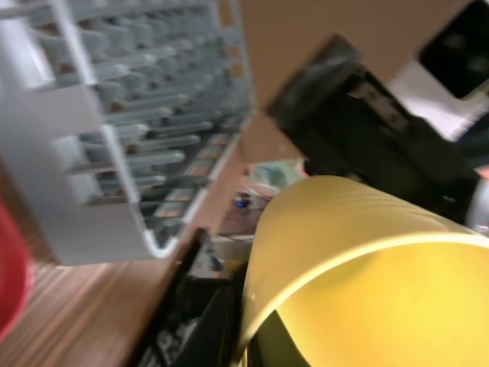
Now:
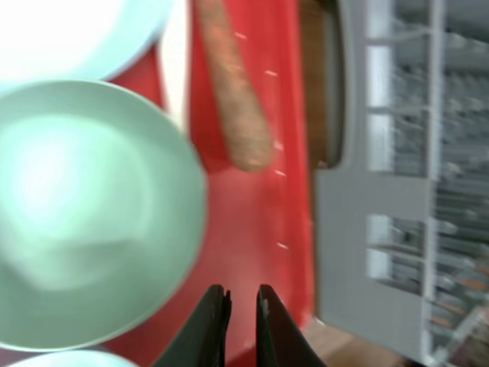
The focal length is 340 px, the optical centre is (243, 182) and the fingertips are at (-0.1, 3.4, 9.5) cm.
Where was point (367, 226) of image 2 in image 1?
[54, 153]
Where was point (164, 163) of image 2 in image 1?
out of view
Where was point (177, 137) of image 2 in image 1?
out of view
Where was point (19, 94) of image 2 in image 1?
out of view
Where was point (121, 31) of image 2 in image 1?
out of view
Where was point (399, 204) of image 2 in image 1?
[71, 117]
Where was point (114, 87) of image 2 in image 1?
out of view
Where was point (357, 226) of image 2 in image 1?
[43, 157]
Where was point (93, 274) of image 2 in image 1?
out of view
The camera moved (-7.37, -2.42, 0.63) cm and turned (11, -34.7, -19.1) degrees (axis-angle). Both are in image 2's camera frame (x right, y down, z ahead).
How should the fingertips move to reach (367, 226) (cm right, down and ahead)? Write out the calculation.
Match in image 1: (54, 153)
Lens distortion: small
Without the rotation = (54, 153) rotated by (-11, 34.7, 19.1) degrees = (281, 198)
Disparity in x = 281 - 367 = -86 px
Pixels from centre = 281 - 243 = 38 px
Depth = (focal length · move right - pixels from centre · move ahead) / disparity = (340 · (-7.37) - 38 · 0.63) / (-86) = (-2505.8 - 23.94) / (-86) = -2529.74 / (-86) = 29.4 cm
Right of the camera = (x - centre x) · depth / focal length = (367 - 243) · 29.4 / 340 = 10.7 cm
Down from the camera = (y - centre y) · depth / focal length = (226 - 182) · 29.4 / 340 = 3.8 cm
From the fingertips = (right, down, depth) - fingertips = (10.7, 3.8, 29.4) - (-0.1, 3.4, 9.5) = (10.8, 0.4, 19.9) cm
Between the fingers? no
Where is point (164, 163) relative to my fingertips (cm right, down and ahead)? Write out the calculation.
Match in image 1: out of view, so can't triangulate
Estimated depth ≈ 18.8 cm
Right of the camera = (x - centre x) · depth / focal length = (164 - 243) · 18.8 / 340 = -4.4 cm
Down from the camera = (y - centre y) · depth / focal length = (163 - 182) · 18.8 / 340 = -1.1 cm
From the fingertips = (right, down, depth) - fingertips = (-4.4, -1.1, 18.8) - (-0.1, 3.4, 9.5) = (-4.3, -4.5, 9.3) cm
Between the fingers? no
